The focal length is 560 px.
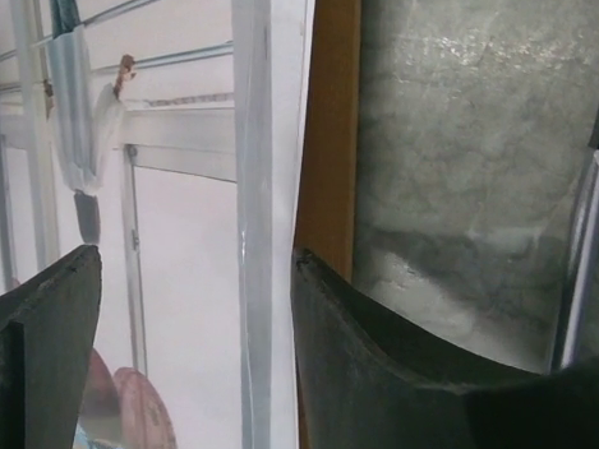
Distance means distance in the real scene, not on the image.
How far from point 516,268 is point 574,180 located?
0.080 ft

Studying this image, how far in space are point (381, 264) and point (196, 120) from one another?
82 mm

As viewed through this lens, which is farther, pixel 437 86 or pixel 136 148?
pixel 136 148

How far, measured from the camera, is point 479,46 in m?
0.132

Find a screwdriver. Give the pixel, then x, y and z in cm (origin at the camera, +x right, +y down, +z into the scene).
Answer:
(585, 231), at (5.9, 0.1, 12.7)

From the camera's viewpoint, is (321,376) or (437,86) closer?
(321,376)

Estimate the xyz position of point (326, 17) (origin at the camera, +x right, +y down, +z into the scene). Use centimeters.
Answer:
(0.7, -5.5, 14.7)

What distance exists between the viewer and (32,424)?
0.089 m

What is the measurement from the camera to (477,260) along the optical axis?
146mm

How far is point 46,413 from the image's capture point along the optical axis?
9.8 centimetres

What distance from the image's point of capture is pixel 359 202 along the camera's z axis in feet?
0.535

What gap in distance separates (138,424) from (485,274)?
19.2 cm

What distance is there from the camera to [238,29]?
169 mm

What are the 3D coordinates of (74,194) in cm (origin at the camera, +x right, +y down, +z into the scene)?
(-11.2, -1.5, 26.3)

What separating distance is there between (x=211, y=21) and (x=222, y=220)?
6.8 cm

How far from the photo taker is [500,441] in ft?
0.164

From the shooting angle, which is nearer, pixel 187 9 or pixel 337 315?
pixel 337 315

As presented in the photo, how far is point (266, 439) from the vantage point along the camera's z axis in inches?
8.03
